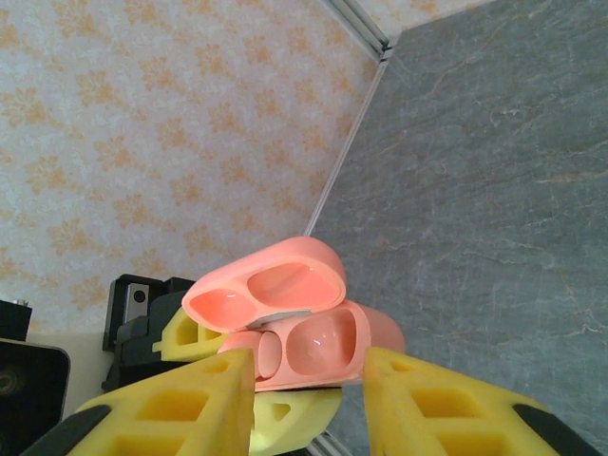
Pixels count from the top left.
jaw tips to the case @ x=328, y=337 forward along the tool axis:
14 millimetres
